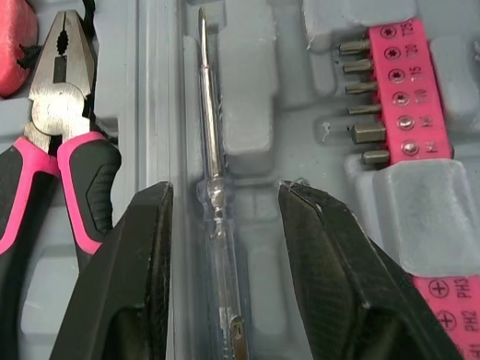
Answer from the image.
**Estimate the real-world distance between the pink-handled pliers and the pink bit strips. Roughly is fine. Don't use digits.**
eleven centimetres

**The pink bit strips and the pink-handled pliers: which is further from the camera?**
the pink-handled pliers

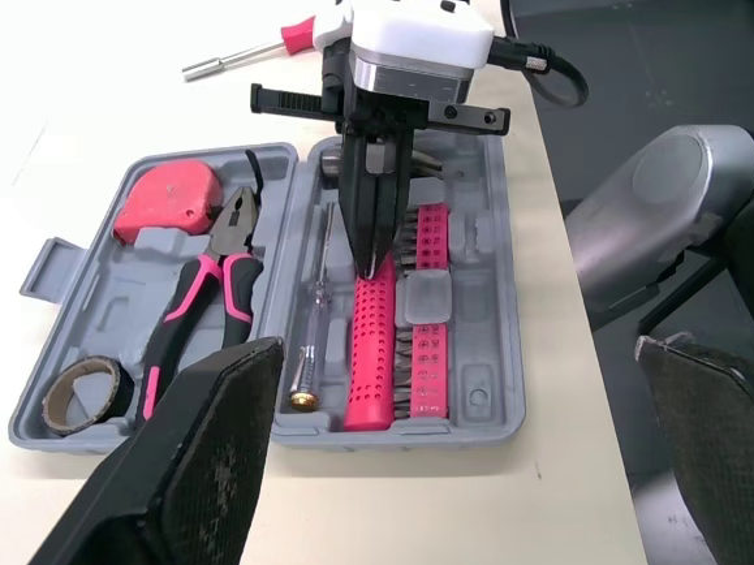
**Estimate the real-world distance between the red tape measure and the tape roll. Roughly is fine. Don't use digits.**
thirteen centimetres

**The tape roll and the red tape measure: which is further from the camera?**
the red tape measure

